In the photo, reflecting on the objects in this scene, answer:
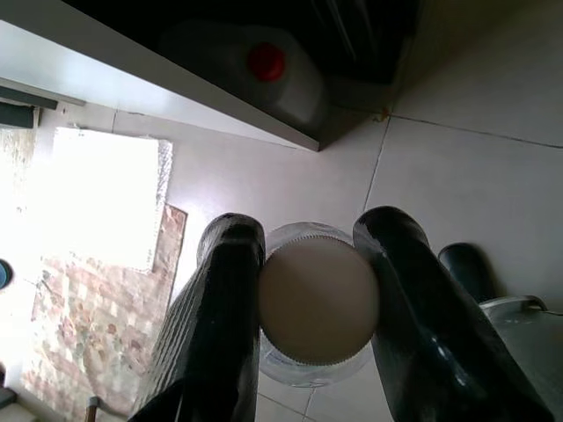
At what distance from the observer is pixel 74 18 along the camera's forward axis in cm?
18.2

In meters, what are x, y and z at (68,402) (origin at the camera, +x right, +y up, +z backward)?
(-0.572, -0.510, -0.935)

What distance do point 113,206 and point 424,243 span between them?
0.884 metres

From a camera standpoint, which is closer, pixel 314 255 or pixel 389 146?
pixel 314 255

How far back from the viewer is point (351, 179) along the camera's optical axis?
2.109 ft

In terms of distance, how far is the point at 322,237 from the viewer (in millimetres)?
91

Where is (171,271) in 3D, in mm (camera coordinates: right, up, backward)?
(-253, -139, -798)

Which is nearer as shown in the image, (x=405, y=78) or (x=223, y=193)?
(x=405, y=78)

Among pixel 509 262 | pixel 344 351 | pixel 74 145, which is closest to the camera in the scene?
pixel 344 351

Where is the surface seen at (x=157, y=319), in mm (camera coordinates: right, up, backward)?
(-296, -256, -823)

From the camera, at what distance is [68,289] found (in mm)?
916

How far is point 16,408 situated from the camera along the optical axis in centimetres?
98.7

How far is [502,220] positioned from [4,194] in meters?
1.259

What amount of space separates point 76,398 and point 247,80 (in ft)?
3.126

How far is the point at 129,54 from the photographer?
0.218m

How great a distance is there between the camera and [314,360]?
7.4 cm

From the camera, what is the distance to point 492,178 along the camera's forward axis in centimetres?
56.7

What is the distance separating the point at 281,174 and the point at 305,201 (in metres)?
0.070

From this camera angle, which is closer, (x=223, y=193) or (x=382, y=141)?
(x=382, y=141)

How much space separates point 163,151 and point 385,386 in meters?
0.785

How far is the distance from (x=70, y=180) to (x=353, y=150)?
70.7cm

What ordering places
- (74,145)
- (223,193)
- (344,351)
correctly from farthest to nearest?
(74,145), (223,193), (344,351)

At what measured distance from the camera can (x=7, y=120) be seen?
2.847 ft
